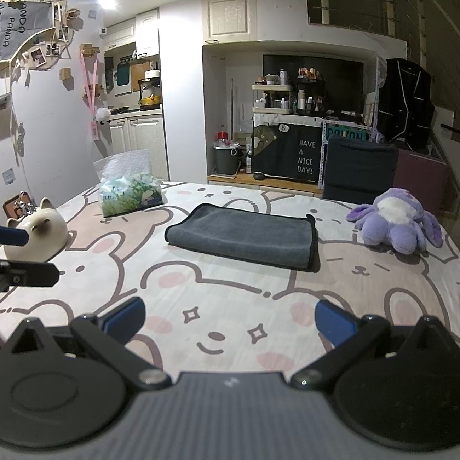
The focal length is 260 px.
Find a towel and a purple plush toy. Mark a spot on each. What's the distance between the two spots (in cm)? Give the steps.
Towel: pixel (243, 235), depth ~ 55.1 cm
Purple plush toy: pixel (396, 221), depth ~ 48.5 cm
Offset in the image plane ~ 32.9 cm
Depth offset = 55.1 - 48.5 = 6.6 cm
Distance = sqrt(offset in the image plane**2 + depth offset**2) = sqrt(32.9**2 + 6.6**2) = 33.6 cm
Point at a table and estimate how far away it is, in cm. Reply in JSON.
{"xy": [231, 290], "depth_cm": 42.8}
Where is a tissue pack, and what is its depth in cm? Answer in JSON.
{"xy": [130, 196], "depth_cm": 66.6}
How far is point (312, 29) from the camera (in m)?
1.45
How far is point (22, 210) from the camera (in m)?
0.46
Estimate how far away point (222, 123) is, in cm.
249.0
